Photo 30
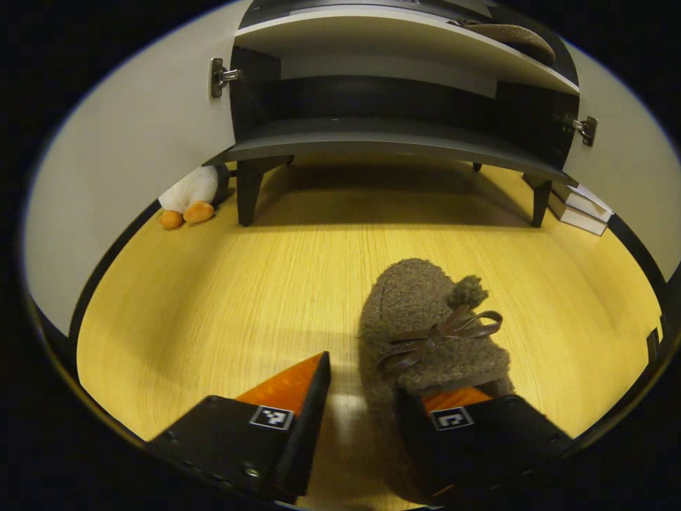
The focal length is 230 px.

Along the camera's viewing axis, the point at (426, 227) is 26.9 cm out.
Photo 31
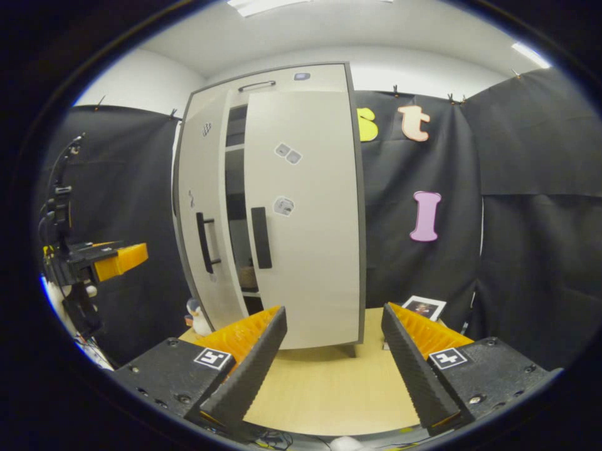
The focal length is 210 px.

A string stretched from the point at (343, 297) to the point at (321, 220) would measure 22.9 cm.
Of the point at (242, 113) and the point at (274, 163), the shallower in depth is the point at (274, 163).
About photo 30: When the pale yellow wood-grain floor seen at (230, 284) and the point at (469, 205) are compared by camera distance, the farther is the point at (469, 205).
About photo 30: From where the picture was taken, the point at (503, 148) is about 22.0 cm away.
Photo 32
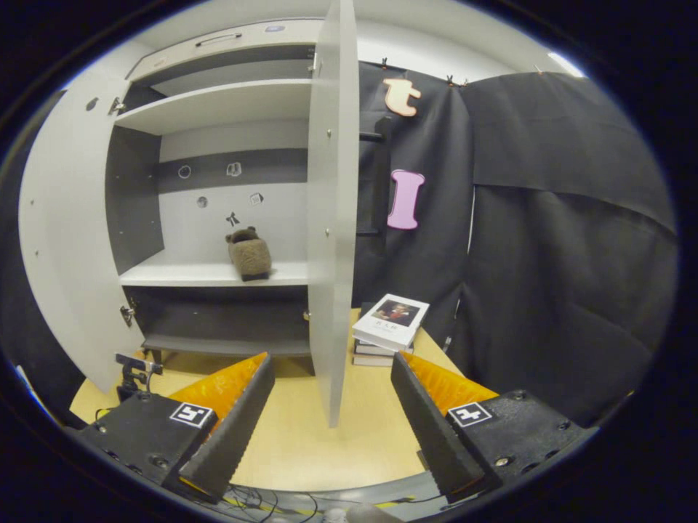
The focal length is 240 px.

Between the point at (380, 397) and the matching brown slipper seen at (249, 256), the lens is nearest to the matching brown slipper seen at (249, 256).
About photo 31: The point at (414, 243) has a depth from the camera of 92.1 cm.
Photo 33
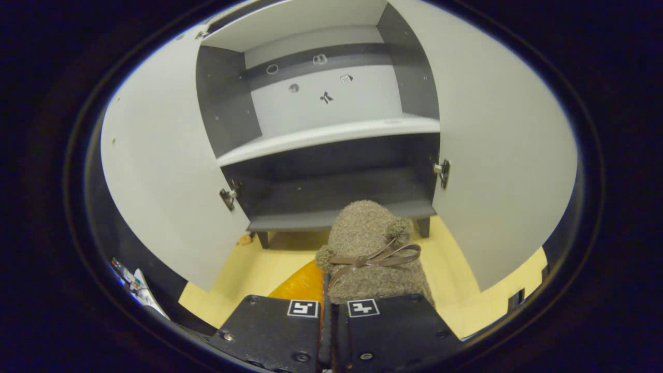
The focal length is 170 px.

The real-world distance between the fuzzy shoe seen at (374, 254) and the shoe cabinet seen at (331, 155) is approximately 48.1 cm.
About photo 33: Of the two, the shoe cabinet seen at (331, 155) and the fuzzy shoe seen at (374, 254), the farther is the shoe cabinet.
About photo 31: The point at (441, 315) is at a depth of 88.8 cm.
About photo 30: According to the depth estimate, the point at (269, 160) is 26.3 cm from the camera.
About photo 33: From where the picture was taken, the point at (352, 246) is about 11.2 cm away.
